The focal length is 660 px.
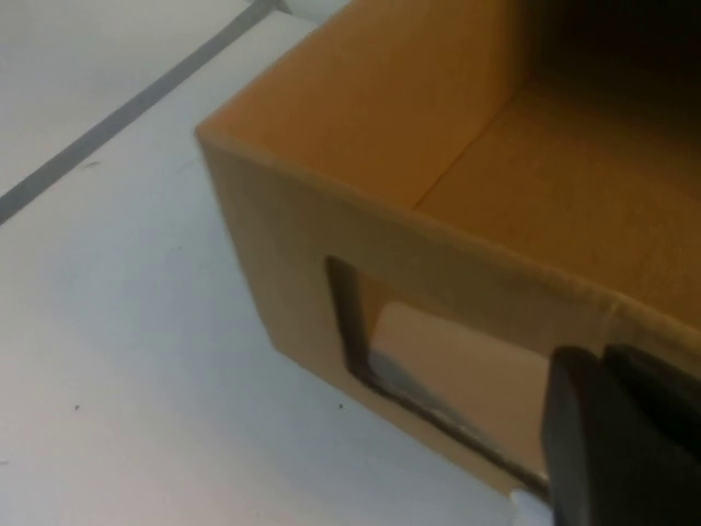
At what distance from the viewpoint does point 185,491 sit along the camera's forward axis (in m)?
0.388

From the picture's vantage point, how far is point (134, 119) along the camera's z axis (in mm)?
701

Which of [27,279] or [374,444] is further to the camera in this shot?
[27,279]

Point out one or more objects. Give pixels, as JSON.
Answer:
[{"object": "window", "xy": [438, 374]}]

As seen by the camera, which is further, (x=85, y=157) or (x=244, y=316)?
(x=85, y=157)

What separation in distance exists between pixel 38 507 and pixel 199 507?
0.305ft

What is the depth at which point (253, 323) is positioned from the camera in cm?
48.4

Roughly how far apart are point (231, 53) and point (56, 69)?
0.207 m

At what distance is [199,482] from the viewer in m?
0.392

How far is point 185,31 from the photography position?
86.3 centimetres

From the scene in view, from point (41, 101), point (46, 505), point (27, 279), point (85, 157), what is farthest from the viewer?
point (41, 101)

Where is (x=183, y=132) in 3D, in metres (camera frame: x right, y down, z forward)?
(-0.162, -0.150, 0.682)

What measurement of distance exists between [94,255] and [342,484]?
289mm

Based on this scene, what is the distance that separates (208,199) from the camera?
0.595m

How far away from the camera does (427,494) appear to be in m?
0.383

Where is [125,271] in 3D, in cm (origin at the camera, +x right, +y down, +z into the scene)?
(-17.1, -0.5, 52.7)

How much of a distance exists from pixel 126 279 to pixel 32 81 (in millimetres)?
385

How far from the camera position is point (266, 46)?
825mm
